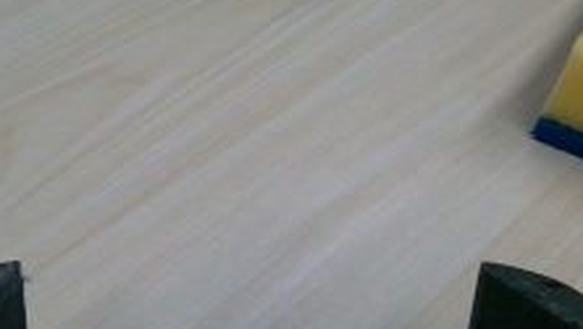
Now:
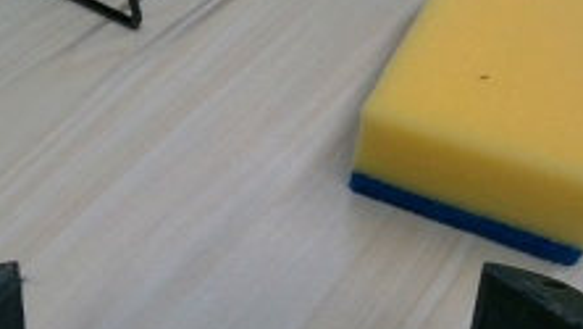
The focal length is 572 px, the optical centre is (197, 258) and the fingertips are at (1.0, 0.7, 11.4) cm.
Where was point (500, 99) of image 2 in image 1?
out of view
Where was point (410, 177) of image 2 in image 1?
out of view
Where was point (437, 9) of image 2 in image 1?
out of view
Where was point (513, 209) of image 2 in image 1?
out of view
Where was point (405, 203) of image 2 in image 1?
out of view
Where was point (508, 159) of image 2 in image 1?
out of view
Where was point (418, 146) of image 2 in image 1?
out of view
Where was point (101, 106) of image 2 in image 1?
[275, 40]
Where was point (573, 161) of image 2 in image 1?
out of view
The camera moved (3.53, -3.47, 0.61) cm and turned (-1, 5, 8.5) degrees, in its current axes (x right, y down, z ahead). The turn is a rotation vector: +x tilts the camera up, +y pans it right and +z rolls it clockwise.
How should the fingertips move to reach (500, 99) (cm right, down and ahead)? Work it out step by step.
In image 1: out of view, so can't triangulate
Depth ≈ 15.6 cm
Right of the camera = (x − centre x) × depth ÷ focal length = (500 − 197) × 15.6 ÷ 572 = 8.3 cm
Down from the camera = (y − centre y) × depth ÷ focal length = (99 − 258) × 15.6 ÷ 572 = -4.3 cm
Offset = (right, down, depth) − fingertips = (8.3, -4.3, 15.6) − (1.0, 0.7, 11.4) = (7.3, -5.0, 4.2) cm
Between the fingers? no
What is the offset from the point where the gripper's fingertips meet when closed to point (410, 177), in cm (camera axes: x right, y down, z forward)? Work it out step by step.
In image 1: out of view, so can't triangulate
Depth ≈ 16.7 cm
Right of the camera = (x − centre x) × depth ÷ focal length = (410 − 197) × 16.7 ÷ 572 = 6.2 cm
Down from the camera = (y − centre y) × depth ÷ focal length = (177 − 258) × 16.7 ÷ 572 = -2.4 cm
Offset = (right, down, depth) − fingertips = (6.2, -2.4, 16.7) − (1.0, 0.7, 11.4) = (5.2, -3.1, 5.3) cm
Between the fingers? no
